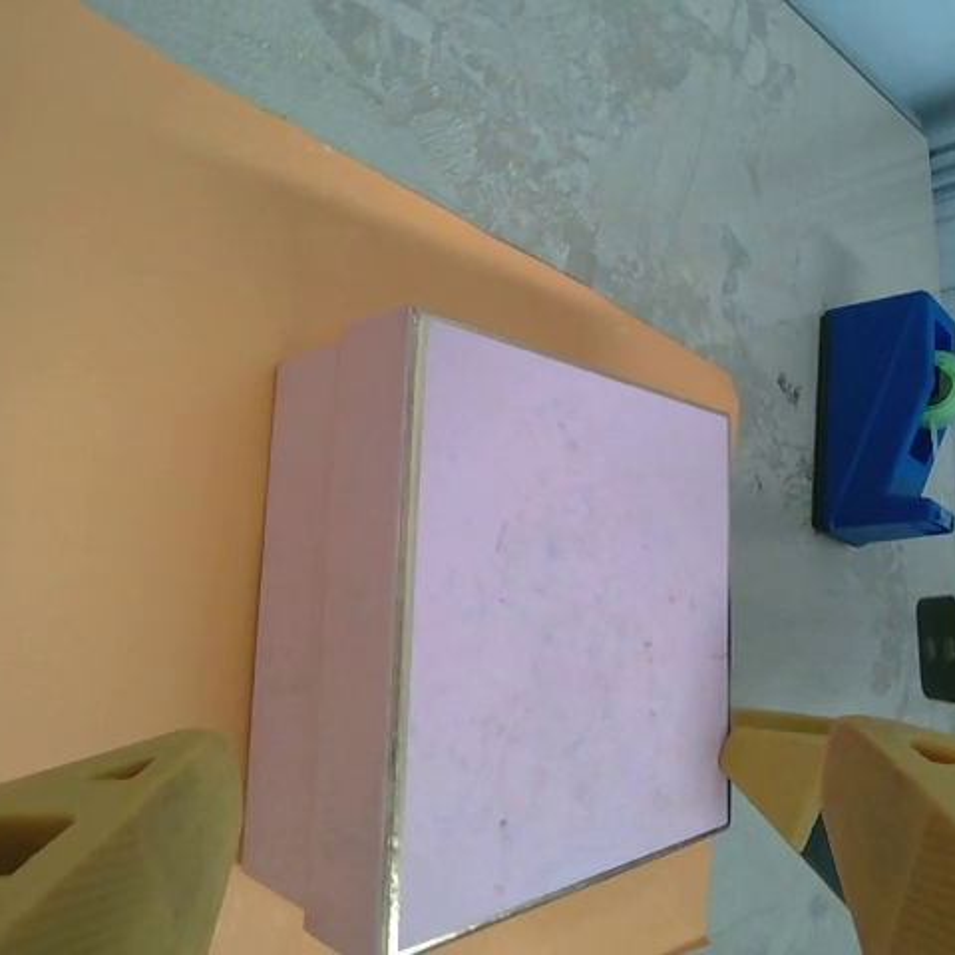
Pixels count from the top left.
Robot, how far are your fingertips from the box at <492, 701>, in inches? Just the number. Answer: 4.1
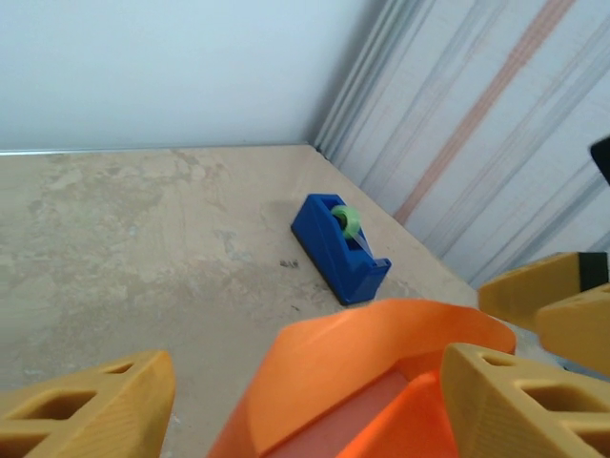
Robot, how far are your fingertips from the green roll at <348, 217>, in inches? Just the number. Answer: 16.4
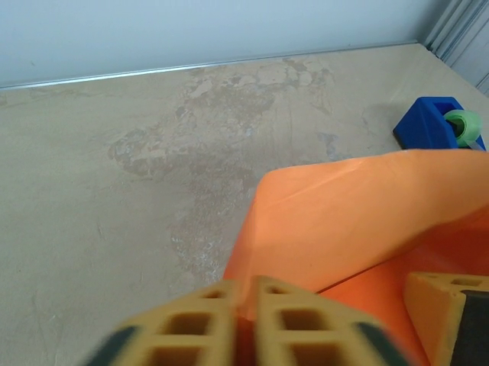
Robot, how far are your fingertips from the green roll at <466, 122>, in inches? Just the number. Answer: 15.6
